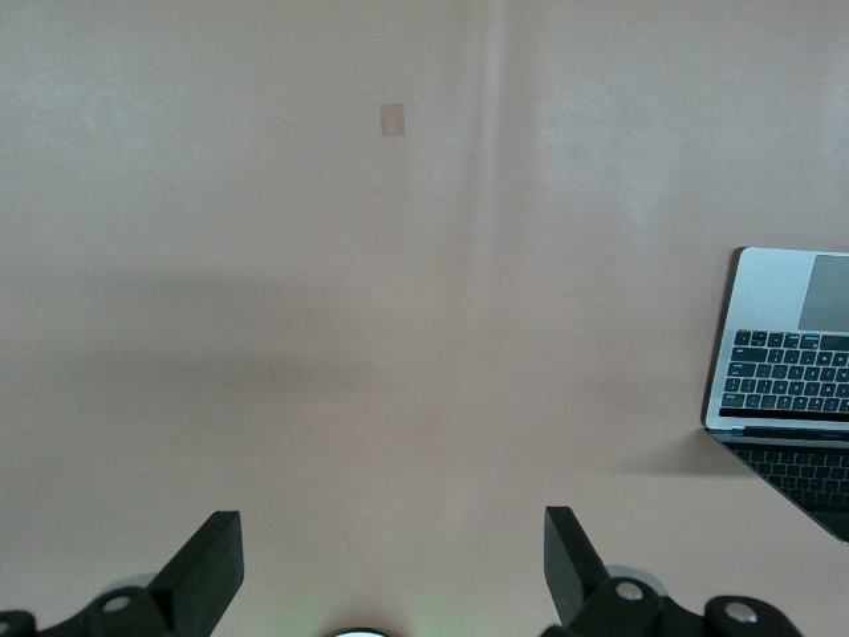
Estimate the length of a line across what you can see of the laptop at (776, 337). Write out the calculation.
Actual size ≈ 24.8 cm
Endpoints: (776, 248), (776, 487)
Apparent size = 487 − 248 = 239 px
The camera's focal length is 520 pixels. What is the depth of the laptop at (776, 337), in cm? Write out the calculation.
Distance from the camera = focal length × actual size ÷ apparent size = 520 × 24.8 ÷ 239 = 54.0 cm
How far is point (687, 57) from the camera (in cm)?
50.1
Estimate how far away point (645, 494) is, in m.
0.62
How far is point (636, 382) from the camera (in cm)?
58.2
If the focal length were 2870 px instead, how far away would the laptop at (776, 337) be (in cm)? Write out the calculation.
Distance from the camera = focal length × actual size ÷ apparent size = 2870 × 24.8 ÷ 239 = 297.8 cm
